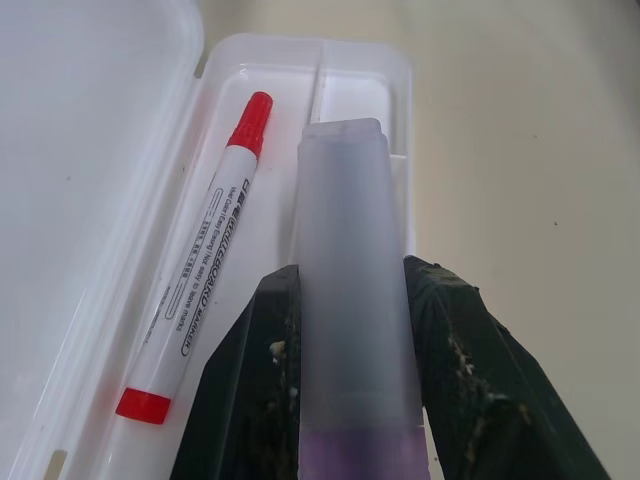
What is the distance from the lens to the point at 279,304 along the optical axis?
7.5 centimetres

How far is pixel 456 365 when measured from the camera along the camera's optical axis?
0.063m

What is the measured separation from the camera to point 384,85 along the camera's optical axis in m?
0.174

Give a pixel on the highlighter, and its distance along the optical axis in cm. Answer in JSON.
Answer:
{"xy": [350, 291], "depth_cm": 8.6}

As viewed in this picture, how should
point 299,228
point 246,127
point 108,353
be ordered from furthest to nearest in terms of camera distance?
point 246,127 > point 108,353 > point 299,228

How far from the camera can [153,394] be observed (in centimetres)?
11.1

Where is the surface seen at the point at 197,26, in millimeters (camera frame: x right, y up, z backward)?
(-53, 95, -170)

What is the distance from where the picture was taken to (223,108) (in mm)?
169

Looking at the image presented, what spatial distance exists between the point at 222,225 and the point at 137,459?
0.075 meters

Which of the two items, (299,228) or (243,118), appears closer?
(299,228)

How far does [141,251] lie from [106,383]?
1.72 inches

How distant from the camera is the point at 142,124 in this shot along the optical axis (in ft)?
0.480

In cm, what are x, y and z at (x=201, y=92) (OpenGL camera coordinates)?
(-5.1, 6.5, -16.8)

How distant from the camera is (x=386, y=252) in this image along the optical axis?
9.2cm

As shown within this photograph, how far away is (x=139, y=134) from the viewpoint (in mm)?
145

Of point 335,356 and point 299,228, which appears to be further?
point 299,228

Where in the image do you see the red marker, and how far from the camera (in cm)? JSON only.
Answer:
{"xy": [199, 265], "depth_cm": 12.7}

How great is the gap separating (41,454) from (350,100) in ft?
0.539

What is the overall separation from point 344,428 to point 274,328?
2.5 cm
